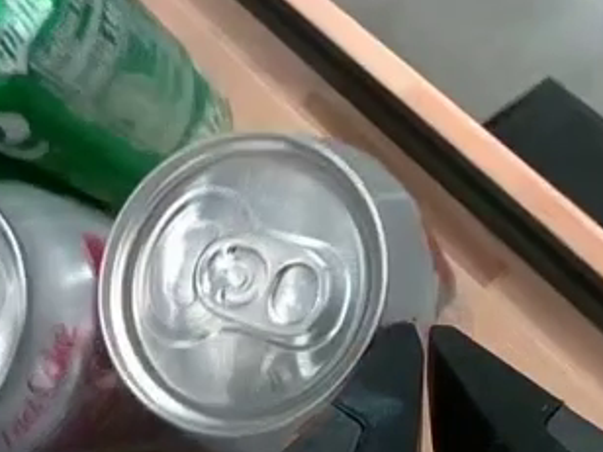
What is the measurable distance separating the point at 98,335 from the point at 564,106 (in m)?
0.71

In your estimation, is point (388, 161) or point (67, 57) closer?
point (67, 57)

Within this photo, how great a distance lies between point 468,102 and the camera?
4.256ft

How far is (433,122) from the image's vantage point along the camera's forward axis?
385mm

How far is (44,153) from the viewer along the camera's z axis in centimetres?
19.3

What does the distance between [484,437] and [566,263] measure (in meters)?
0.30

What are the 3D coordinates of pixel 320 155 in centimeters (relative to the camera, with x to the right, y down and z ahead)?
(0.4, -1.3, 11.9)

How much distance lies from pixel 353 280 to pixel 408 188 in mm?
294

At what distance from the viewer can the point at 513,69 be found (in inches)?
50.58

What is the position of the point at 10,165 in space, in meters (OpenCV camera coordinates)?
(-0.090, -0.019, 0.210)

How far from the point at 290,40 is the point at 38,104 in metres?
0.29

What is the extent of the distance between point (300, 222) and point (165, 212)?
2.7 centimetres

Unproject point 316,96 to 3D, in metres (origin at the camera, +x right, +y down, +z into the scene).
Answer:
(0.011, -0.086, 0.429)

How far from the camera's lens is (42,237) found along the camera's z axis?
135mm

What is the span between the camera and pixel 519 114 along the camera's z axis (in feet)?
2.41

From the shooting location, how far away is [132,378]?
0.387ft

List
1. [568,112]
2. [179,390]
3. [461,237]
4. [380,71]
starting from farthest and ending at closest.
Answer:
[568,112]
[380,71]
[461,237]
[179,390]

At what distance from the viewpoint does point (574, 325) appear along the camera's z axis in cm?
33.8

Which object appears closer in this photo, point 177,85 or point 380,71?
point 177,85

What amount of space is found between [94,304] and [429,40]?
1339 mm

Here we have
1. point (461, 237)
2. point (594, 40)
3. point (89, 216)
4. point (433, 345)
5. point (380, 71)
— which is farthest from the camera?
point (594, 40)

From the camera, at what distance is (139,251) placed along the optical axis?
12.4 centimetres
